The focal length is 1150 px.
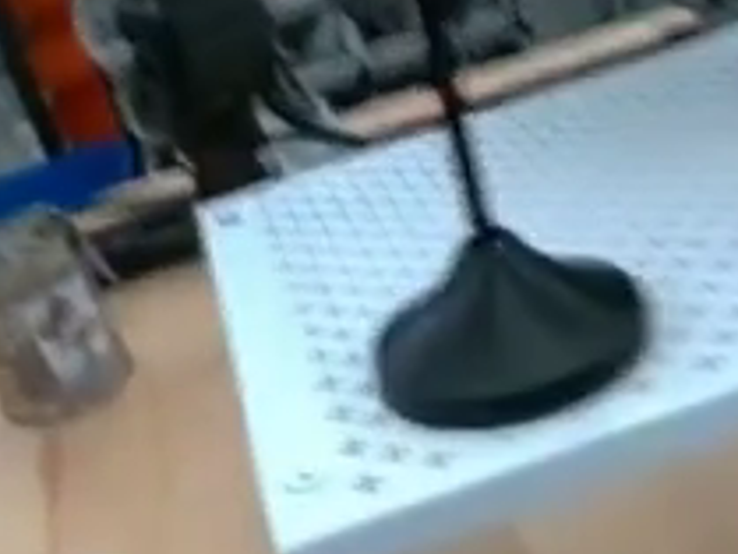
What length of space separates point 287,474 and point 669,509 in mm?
206

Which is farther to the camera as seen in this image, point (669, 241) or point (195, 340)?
point (195, 340)

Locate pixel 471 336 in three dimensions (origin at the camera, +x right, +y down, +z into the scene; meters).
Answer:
(0.024, 0.015, 0.265)

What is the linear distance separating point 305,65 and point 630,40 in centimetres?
162.1

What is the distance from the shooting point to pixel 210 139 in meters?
0.727

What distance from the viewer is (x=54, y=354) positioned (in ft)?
1.963

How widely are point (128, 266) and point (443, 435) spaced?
1.741 ft

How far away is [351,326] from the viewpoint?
0.319 m

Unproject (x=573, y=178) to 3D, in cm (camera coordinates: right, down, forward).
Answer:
(6.6, -3.1, 37.0)

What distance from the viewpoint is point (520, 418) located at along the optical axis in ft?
0.836

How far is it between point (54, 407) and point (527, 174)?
0.332 m

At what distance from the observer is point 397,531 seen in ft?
0.796

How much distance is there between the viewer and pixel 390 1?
2.539 m

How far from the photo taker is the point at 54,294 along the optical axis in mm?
593

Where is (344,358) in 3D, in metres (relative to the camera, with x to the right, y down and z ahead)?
(-0.006, 0.022, 0.304)

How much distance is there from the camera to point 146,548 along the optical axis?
1.601 ft

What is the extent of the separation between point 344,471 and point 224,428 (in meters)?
0.309

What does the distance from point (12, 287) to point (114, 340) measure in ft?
0.221

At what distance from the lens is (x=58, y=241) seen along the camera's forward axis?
60.2 centimetres
